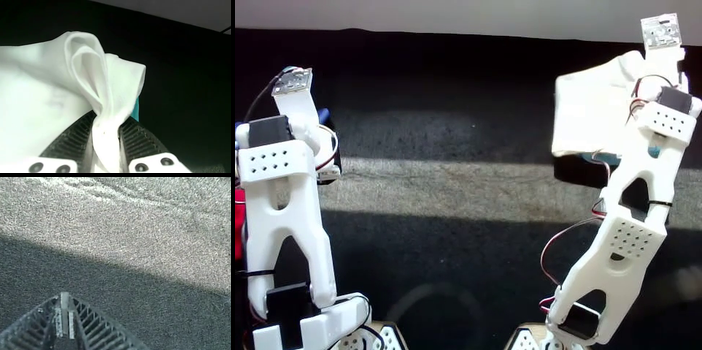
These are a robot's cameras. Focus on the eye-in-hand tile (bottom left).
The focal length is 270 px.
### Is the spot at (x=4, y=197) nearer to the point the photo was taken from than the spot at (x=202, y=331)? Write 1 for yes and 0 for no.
1

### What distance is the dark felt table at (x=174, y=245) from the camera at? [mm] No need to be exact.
Estimated at 217 mm.

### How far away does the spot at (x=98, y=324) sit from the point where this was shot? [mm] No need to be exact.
Close to 110 mm.

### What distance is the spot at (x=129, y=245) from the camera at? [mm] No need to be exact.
That's 214 mm.

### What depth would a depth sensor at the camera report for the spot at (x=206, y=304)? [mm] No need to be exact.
I'd say 234 mm.

